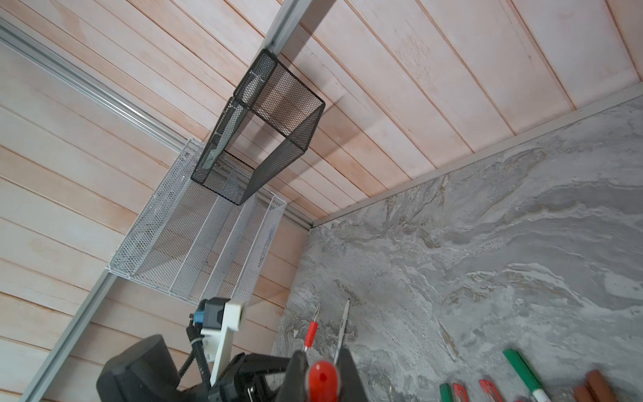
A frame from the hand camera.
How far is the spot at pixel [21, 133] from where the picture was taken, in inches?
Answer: approx. 23.6in
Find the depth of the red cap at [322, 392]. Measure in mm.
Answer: approx. 70mm
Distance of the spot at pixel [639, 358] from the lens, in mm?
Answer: approx. 230mm
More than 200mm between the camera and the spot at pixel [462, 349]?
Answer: yes
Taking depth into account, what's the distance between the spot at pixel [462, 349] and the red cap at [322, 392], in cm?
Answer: approx. 35.2cm
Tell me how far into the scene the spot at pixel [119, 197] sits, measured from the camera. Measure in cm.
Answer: approx. 67.3cm
